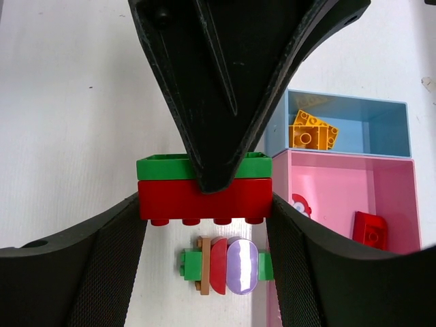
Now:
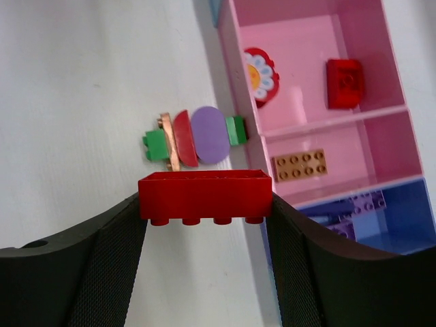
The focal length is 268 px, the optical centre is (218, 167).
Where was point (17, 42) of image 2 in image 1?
[95, 138]
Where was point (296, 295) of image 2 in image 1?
on the gripper
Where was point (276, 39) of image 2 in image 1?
[316, 183]
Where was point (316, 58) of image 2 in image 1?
[347, 207]
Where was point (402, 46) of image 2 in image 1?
[425, 210]
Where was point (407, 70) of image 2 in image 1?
[426, 233]
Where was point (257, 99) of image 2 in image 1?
hidden
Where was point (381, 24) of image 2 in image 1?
[411, 205]
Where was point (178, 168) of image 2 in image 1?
[205, 291]
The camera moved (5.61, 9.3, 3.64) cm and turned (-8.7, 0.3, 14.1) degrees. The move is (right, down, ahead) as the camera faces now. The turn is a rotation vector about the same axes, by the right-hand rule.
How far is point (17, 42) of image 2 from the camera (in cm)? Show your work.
Match in image 1: (95, 138)
Lens distortion: small
Without the rotation = (95, 138) rotated by (8.7, -0.3, -14.1) degrees = (82, 128)
Disparity in y = 128 - 42 = 86 px
Pixels from centre = 128 - 167 = -39 px
Depth = (focal length * move down - pixels from centre * move ahead) / disparity = (268 * 9.3 - (-39) * 3.64) / 86 = (2492.4 - (-141.96)) / 86 = 2634.36 / 86 = 30.6 cm
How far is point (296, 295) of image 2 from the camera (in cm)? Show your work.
Match in image 1: it moves with the camera, so can't triangulate
Estimated depth: about 9.1 cm
